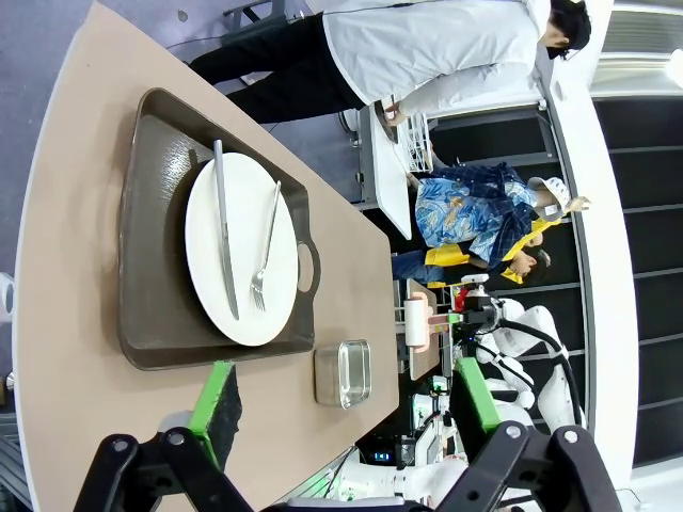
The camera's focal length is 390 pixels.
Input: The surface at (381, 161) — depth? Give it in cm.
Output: 143 cm.
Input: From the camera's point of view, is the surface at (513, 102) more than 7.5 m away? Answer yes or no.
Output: No
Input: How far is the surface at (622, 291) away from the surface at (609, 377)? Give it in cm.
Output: It's about 97 cm.
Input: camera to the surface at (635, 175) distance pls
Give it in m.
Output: Approximately 3.60 m.
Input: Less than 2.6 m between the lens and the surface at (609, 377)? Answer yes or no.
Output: No
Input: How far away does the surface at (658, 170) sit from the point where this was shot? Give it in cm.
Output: It's 345 cm away.
